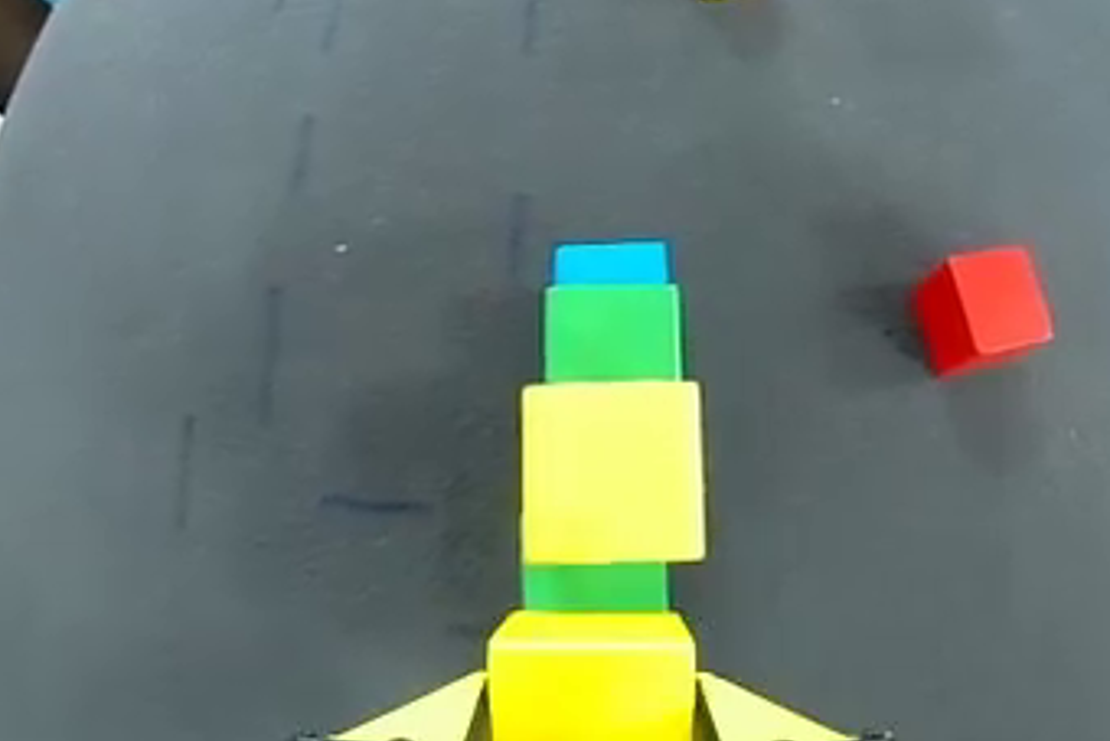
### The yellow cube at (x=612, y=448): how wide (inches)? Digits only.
1.2

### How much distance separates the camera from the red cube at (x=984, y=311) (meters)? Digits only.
0.175

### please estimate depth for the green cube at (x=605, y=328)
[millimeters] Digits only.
150

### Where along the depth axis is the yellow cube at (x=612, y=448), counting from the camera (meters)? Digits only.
0.117

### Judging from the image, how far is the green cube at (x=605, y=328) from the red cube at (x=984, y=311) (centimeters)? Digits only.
11.5

